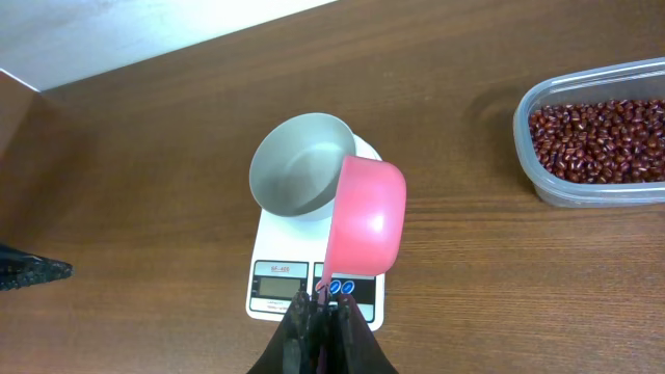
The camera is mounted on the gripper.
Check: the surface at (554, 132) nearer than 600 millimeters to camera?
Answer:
Yes
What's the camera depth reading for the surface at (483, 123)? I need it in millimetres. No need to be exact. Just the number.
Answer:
388
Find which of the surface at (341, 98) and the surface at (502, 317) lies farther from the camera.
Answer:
surface at (341, 98)
